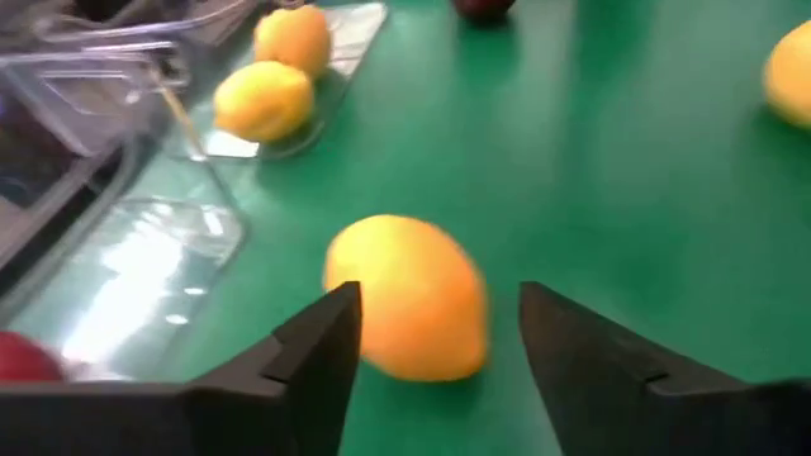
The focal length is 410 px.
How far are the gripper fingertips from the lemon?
37 mm

